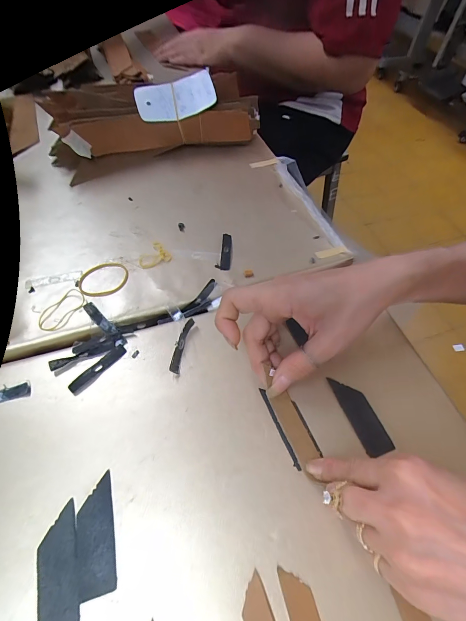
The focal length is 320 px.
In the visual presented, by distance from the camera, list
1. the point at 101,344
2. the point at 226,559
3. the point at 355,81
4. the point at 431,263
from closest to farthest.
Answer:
the point at 226,559, the point at 431,263, the point at 101,344, the point at 355,81

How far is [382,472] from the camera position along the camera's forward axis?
6.92 inches

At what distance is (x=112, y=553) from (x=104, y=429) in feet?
0.257

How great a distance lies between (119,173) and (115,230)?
114 millimetres

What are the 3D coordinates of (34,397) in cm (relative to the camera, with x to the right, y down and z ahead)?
(-15.9, 7.0, 25.5)

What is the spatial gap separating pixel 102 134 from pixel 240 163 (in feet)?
0.595

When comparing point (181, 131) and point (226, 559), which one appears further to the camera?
point (181, 131)

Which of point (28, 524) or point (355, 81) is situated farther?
point (355, 81)

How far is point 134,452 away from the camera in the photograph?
235mm

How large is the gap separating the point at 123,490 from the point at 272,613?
0.384 feet

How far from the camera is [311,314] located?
0.223 metres

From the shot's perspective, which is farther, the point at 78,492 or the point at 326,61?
the point at 326,61

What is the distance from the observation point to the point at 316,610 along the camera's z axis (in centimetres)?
18.7

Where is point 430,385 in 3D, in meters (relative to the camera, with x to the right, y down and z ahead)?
(0.166, 0.064, 0.268)

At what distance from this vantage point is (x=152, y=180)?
417 mm

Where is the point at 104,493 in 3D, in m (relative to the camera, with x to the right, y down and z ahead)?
(-0.089, 0.126, 0.219)

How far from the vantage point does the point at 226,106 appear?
1.410ft

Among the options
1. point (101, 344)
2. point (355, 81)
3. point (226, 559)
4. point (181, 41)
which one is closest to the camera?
point (226, 559)

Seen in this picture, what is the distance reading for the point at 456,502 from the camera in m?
0.151

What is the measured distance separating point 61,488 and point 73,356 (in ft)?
0.331

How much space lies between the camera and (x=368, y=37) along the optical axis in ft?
1.766

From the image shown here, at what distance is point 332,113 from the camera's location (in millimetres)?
719

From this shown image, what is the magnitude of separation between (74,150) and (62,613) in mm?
441
